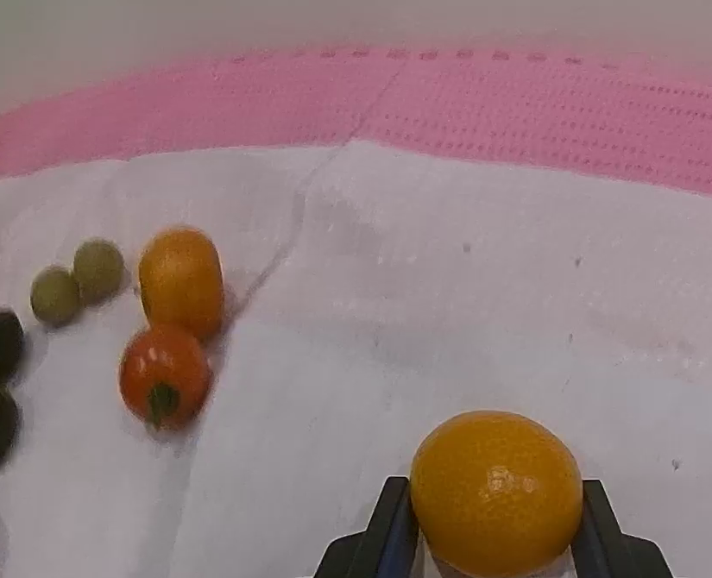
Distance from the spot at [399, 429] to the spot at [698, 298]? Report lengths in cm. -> Approximately 12.3 centimetres
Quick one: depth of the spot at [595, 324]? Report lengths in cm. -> Approximately 16.7 centimetres
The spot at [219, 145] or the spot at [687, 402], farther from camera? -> The spot at [219, 145]
